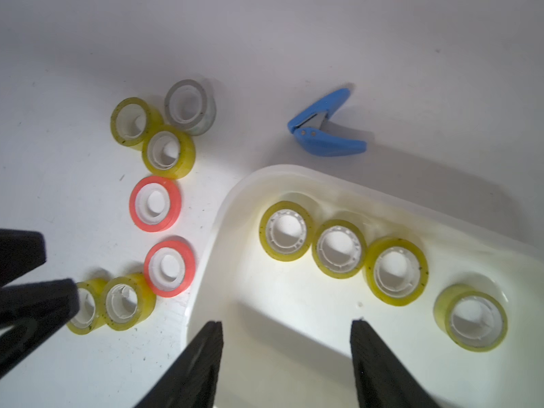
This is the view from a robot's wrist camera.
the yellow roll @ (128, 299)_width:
5cm
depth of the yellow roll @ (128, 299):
24cm
